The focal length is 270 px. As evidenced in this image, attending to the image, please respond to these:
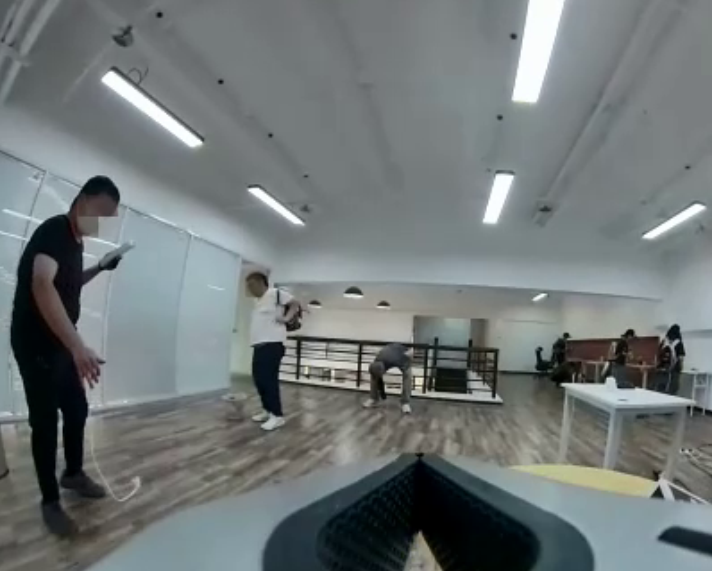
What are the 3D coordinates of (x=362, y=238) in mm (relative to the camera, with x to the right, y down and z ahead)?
(113, -929, 5475)

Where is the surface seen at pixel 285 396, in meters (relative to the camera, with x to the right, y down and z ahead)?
(-1.212, 1.778, 4.254)

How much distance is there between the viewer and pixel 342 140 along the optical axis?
143.13 inches

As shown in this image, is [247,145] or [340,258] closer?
[247,145]

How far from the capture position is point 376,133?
11.171 ft

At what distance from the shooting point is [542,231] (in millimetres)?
4351

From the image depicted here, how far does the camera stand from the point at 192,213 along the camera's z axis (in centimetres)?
391.0

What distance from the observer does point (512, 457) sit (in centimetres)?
183.2

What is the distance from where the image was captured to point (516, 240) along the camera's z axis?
4.494 m

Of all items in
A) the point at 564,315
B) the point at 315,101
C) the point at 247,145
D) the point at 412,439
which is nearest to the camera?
the point at 412,439

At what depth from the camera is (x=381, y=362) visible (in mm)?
3722

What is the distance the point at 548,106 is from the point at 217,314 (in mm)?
5375

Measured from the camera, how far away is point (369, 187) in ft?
15.491

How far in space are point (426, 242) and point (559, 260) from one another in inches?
100.17

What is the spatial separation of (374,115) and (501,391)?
5.446 m

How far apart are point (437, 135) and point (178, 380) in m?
4.864

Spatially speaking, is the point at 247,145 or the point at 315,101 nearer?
the point at 315,101

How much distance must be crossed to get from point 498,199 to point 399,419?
3031mm

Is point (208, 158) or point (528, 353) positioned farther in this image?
point (528, 353)

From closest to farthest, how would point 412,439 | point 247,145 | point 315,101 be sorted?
point 412,439 < point 315,101 < point 247,145

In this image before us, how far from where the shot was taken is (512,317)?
537.5 cm

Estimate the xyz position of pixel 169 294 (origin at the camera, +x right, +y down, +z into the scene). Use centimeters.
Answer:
(-261.7, 5.3, 359.6)

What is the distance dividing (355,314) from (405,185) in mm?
3418
